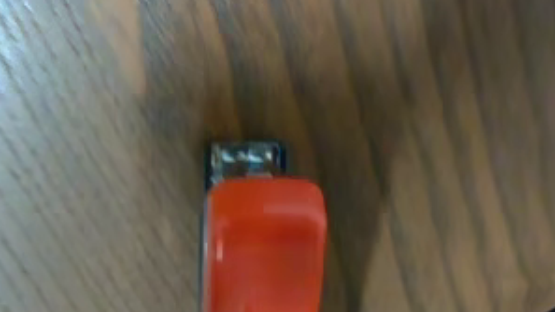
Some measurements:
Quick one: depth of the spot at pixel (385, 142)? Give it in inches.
Approximately 5.6 inches.
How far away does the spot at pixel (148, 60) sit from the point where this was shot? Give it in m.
It's roughly 0.128 metres from the lens.
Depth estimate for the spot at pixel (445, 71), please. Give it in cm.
The camera is 13.8 centimetres from the spot at pixel (445, 71).
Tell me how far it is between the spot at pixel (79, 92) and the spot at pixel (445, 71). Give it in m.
Straight line: 0.080 metres.
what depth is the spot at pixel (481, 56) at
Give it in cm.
It's 13.9 centimetres away.
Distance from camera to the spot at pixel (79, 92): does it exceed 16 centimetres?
No.
